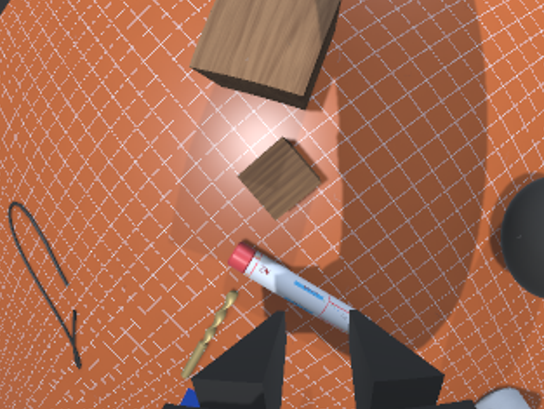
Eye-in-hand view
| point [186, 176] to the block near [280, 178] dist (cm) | 6.0 |
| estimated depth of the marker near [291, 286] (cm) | 15.7 |
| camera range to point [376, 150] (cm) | 15.3 |
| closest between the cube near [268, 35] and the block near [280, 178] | cube |
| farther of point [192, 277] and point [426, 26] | point [192, 277] |
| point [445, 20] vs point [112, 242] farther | point [112, 242] |
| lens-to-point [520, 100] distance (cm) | 13.5 |
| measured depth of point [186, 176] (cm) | 16.8 |
